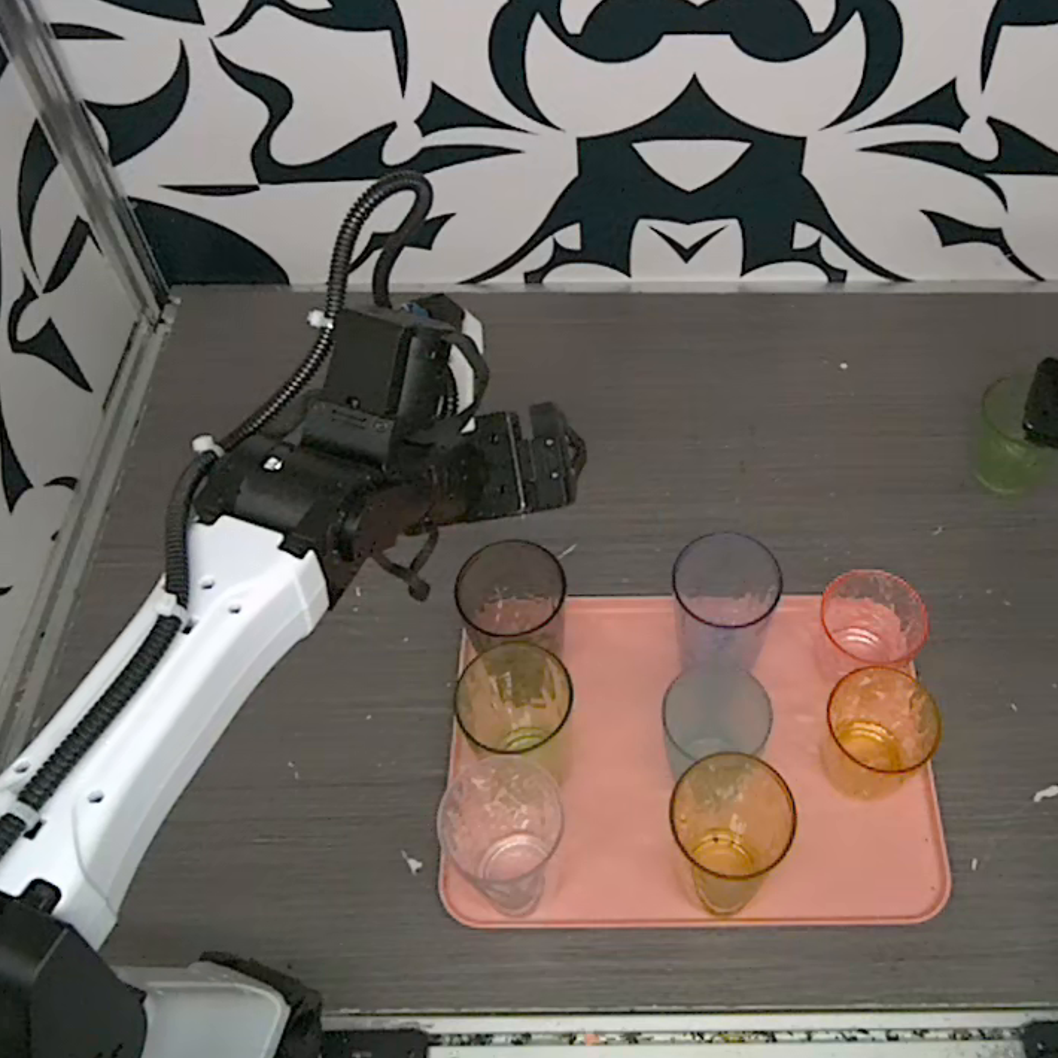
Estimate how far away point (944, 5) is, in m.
1.04
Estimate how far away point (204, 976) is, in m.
0.67
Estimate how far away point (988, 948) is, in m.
0.82
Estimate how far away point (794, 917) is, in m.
0.80
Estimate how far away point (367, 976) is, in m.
0.82
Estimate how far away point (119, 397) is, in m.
1.22
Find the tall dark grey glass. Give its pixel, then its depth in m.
(502, 586), 0.861 m
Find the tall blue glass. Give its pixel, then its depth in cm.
(723, 584), 86.0 cm
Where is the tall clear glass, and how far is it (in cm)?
(502, 835), 85.1 cm
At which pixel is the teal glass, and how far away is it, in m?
(704, 714), 0.872 m
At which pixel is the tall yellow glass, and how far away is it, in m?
(726, 833), 0.852 m
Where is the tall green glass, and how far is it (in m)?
(508, 686), 0.850 m
